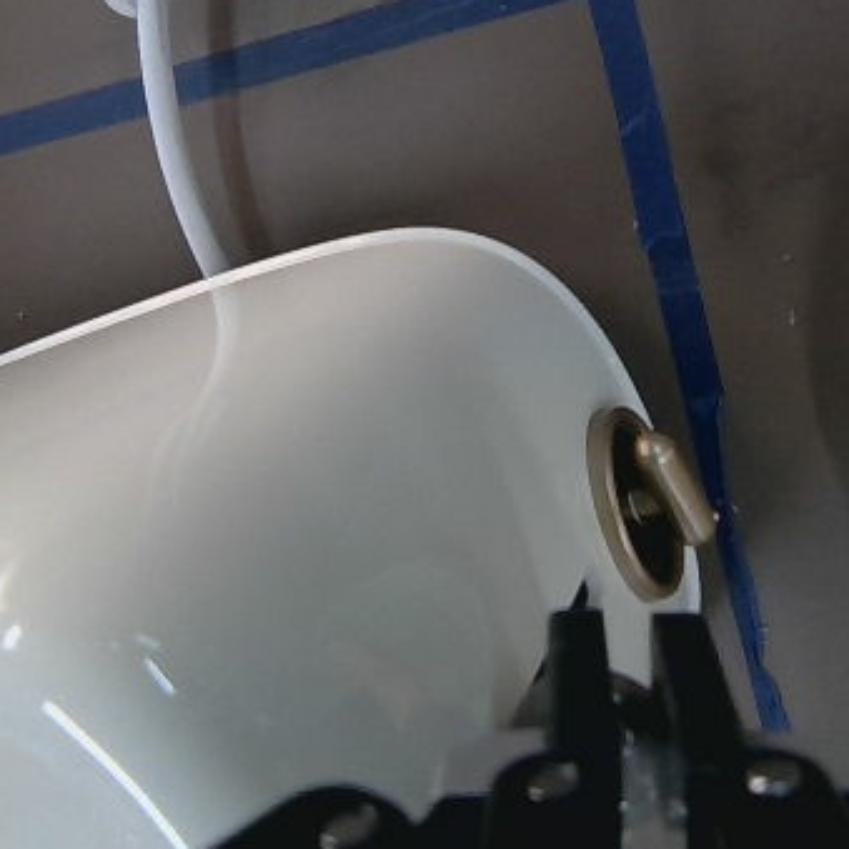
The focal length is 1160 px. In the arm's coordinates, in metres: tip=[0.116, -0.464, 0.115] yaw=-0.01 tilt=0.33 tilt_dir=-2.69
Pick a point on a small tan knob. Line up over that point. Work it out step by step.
Small tan knob: at (639, 504)
Going straight down, the gripper lands at: (739, 403)
Error right in the picture ≈ -0.013 m
Error up in the picture ≈ -0.005 m
Picture right, in the arm's axes = (cos(yaw), sin(yaw)) = (cos(-0.01), sin(-0.01)) = (1.000, -0.010)
Picture up, in the arm's axes = (-sin(yaw), cos(yaw)) = (0.010, 1.000)
Move = error right × picture right + error up × picture up = -0.013 × (1.000, -0.010) + (-0.005) × (0.010, 1.000) = (-0.013, -0.005) m
Target = tip + move = (0.116, -0.464) + (-0.013, -0.005) = (0.103, -0.469) m
Distance to move = √((-0.013)² + (-0.005)²) = 0.014 m
Lined up to begin with (within 0.02 m)? 0.014 < 0.02, so yes
